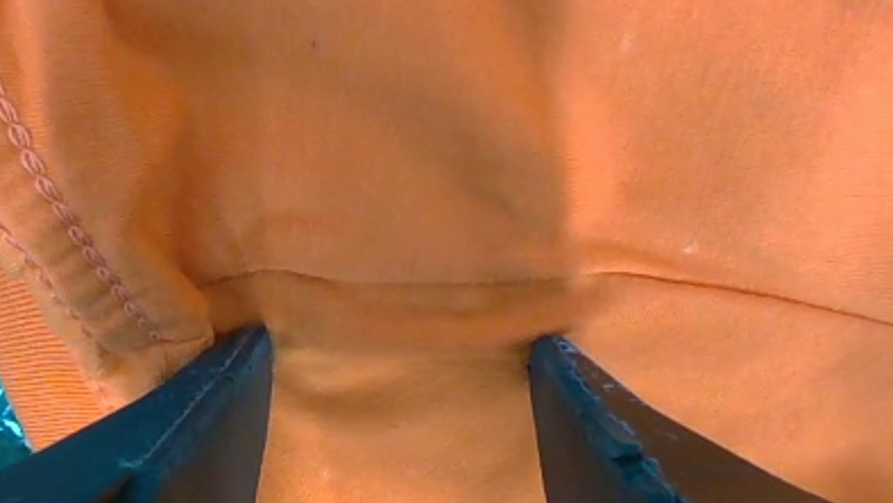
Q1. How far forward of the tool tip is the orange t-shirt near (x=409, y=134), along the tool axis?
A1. 1.3cm

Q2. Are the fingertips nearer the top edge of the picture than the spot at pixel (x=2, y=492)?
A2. Yes

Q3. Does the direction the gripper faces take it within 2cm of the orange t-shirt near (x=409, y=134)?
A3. No

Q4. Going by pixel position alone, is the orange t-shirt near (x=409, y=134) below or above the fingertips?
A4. Above

